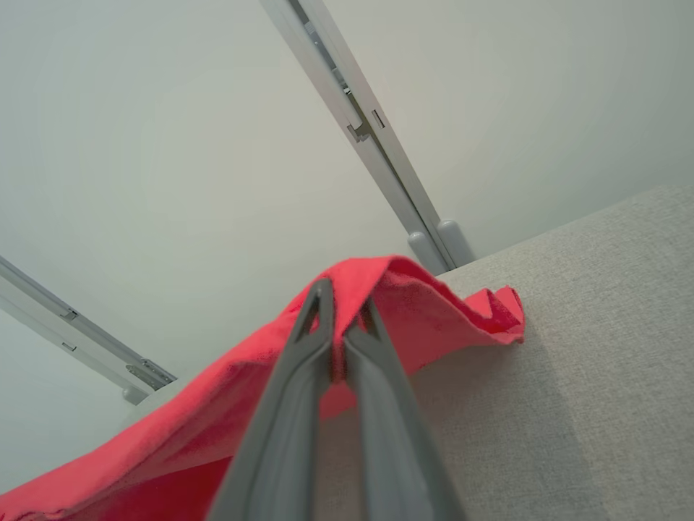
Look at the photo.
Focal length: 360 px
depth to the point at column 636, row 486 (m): 0.20
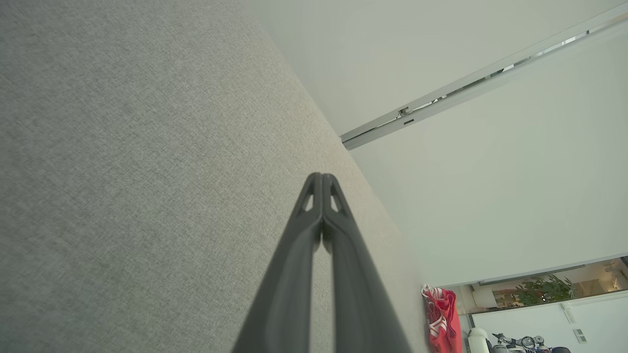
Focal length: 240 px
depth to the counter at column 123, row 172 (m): 0.16
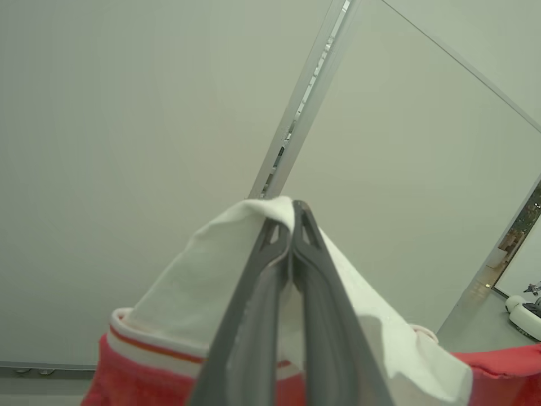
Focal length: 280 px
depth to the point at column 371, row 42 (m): 0.63
